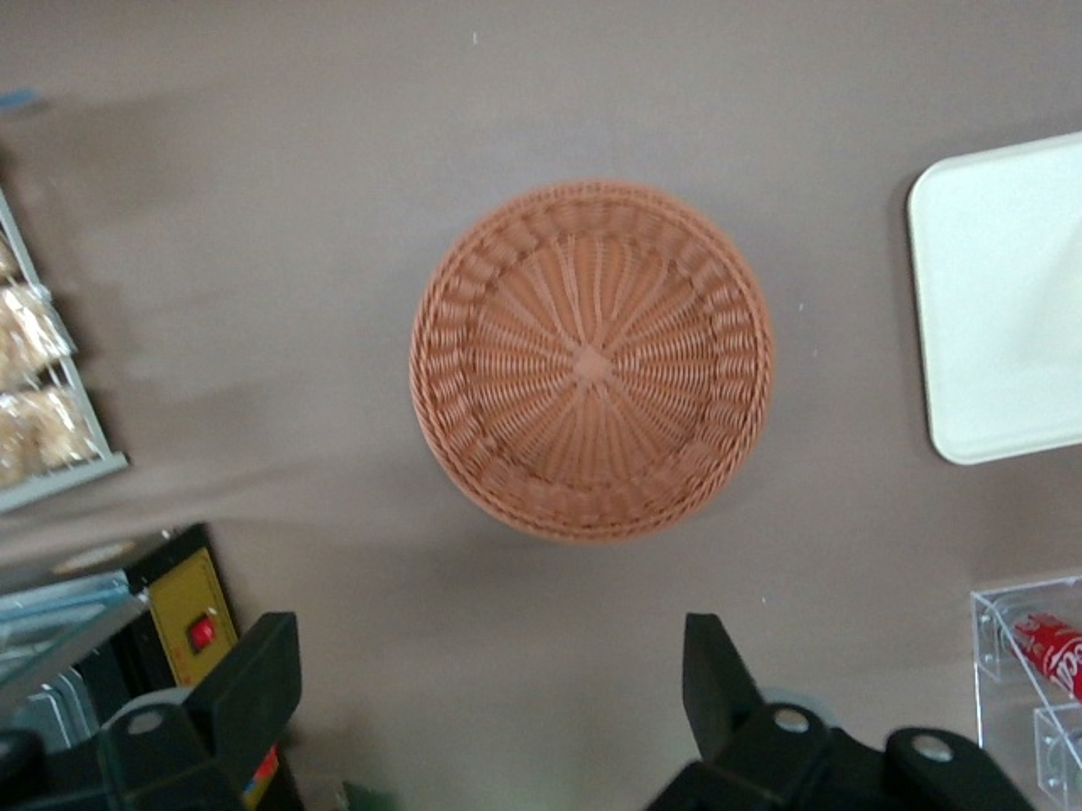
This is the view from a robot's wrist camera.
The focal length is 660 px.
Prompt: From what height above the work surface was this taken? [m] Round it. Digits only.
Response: 0.58

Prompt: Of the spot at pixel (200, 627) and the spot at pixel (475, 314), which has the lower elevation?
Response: spot at pixel (475, 314)

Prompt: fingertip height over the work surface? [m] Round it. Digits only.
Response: 0.43

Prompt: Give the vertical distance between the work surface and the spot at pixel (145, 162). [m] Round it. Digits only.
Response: 0.00

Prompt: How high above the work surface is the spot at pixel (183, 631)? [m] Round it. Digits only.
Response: 0.08

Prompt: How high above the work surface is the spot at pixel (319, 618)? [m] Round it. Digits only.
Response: 0.00

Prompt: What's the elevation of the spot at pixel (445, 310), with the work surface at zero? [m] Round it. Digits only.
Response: 0.04

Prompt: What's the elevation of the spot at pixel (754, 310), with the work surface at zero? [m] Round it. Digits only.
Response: 0.06

